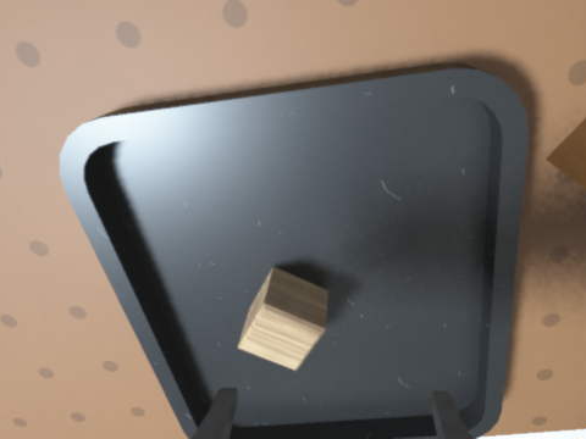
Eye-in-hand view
> Which has more distance from the camera: the spot at (126,355) or the tray seen at (326,222)?
(A) the tray seen at (326,222)
(B) the spot at (126,355)
(B)
> Which has more distance from the camera: the spot at (160,7) or the spot at (27,251)?
(A) the spot at (160,7)
(B) the spot at (27,251)
(B)
> Which has more distance from the camera: the spot at (213,20) or the spot at (132,205)?
(A) the spot at (132,205)
(B) the spot at (213,20)
(A)
